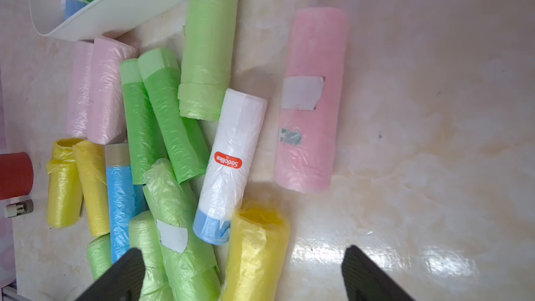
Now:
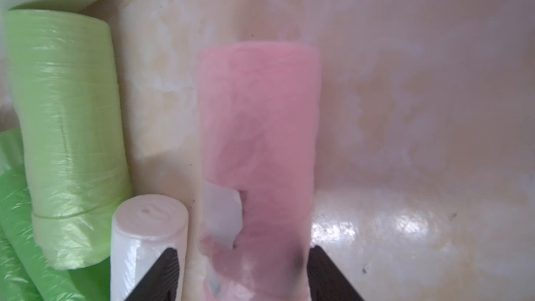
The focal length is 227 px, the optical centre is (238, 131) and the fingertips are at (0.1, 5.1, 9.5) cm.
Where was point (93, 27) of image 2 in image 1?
out of view
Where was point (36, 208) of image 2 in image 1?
[184, 79]
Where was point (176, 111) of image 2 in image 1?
[268, 40]
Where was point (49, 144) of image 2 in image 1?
[202, 40]
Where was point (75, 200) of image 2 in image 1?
[209, 75]
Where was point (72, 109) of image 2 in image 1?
[218, 24]
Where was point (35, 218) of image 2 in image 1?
[183, 84]
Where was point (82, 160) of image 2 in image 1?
[217, 54]
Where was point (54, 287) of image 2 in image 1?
[176, 139]
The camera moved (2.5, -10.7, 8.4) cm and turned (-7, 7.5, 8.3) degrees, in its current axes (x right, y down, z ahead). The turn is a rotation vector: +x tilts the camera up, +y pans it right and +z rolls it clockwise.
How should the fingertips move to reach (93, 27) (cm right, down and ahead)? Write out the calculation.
Same point in image 1: out of view, so can't triangulate
Estimated depth ≈ 12.3 cm
Right of the camera ≈ -7.9 cm
Down from the camera ≈ -5.3 cm
Offset = (right, down, depth) - fingertips = (-7.9, -5.3, 12.3) - (0.1, 5.1, 9.5) = (-8.0, -10.4, 2.8) cm
Would the fingertips close on that exact spot? no
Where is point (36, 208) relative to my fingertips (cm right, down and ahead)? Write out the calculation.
Same point in image 1: (184, 79)
Lens distortion: small
Without the rotation = (184, 79) rotated by (7, -7.5, -8.3) degrees = (139, 57)
Shift in y = 57 - 208 = -151 px
Pixels from centre = 57 - 131 = -74 px
Depth = (focal length × move down - pixels from centre × move ahead) / shift = (227 × (-10.7) - (-74) × 8.4) / (-151) = (-2428.9 - (-621.6)) / (-151) = -1807.3 / (-151) = 12.0 cm
Right of the camera ≈ -10.7 cm
Down from the camera ≈ 3.8 cm
Offset = (right, down, depth) - fingertips = (-10.7, 3.8, 12.0) - (0.1, 5.1, 9.5) = (-10.8, -1.3, 2.5) cm
Would the fingertips close on that exact spot? no
